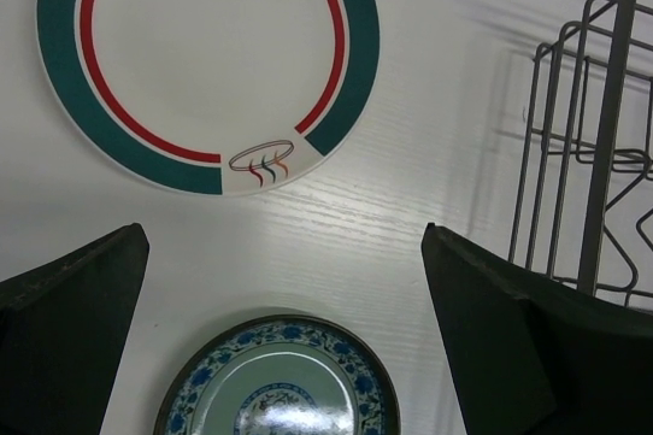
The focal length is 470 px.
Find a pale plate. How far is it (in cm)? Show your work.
Pixel: (209, 22)
Edges: (39, 40), (378, 40)
Span in the image = 378 - 39 = 339 px
True span ≈ 20.3 cm
Depth = focal length * true span / span in the image = 470 * 20.3 / 339 = 28.1 cm
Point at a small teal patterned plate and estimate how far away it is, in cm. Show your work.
Pixel: (283, 389)
Edges: (169, 390), (393, 390)
Span in the image = 393 - 169 = 224 px
True span ≈ 13.9 cm
Depth = focal length * true span / span in the image = 470 * 13.9 / 224 = 29.2 cm
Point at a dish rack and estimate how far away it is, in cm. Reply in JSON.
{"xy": [603, 164], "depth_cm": 22.7}
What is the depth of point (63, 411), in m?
0.097
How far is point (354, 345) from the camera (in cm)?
29.6
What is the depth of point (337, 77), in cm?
30.4
